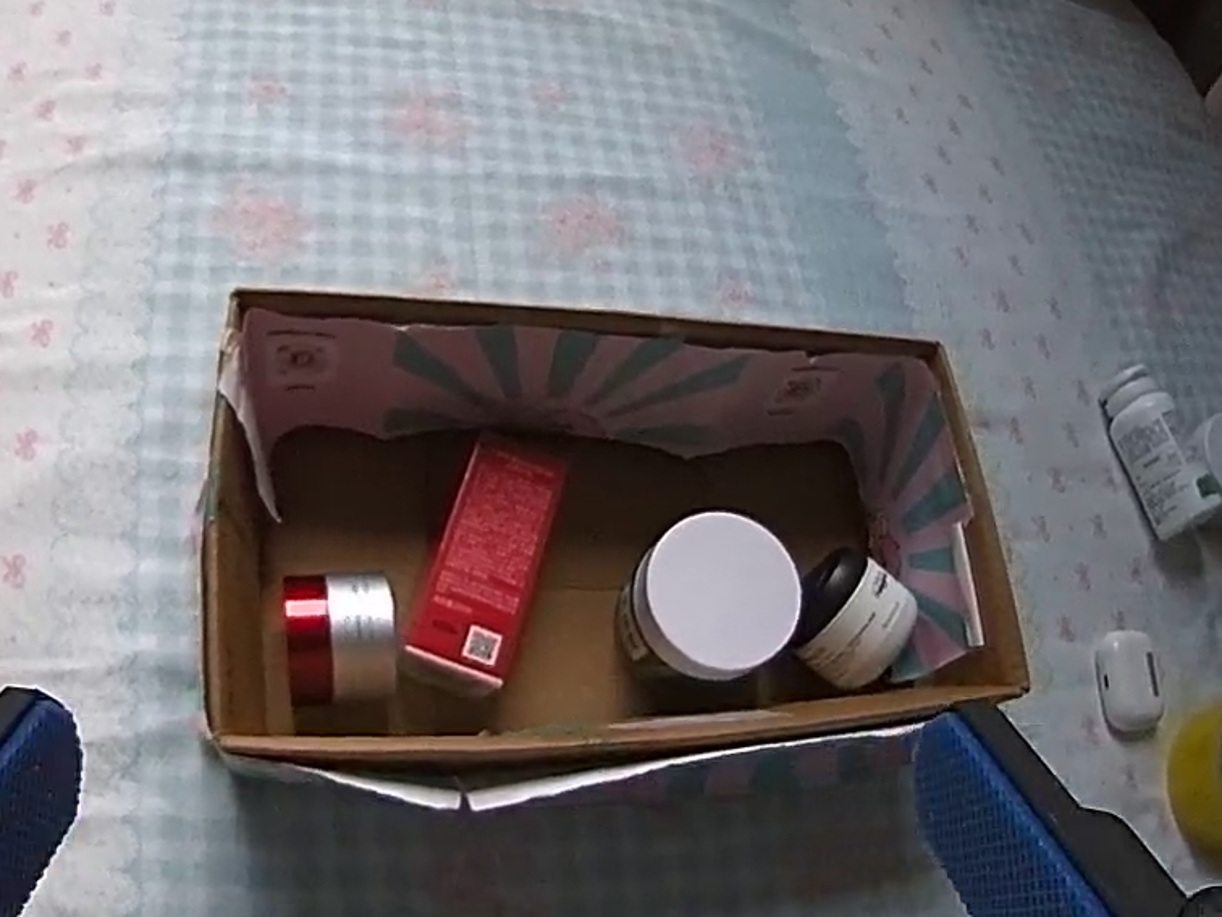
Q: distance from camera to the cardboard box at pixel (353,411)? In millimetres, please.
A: 429mm
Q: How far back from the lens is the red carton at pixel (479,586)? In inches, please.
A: 15.3in
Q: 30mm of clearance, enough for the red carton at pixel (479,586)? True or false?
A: false
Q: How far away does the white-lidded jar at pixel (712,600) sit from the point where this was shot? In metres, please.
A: 0.392m
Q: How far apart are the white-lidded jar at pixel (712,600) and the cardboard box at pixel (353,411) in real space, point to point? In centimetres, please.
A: 17.1cm
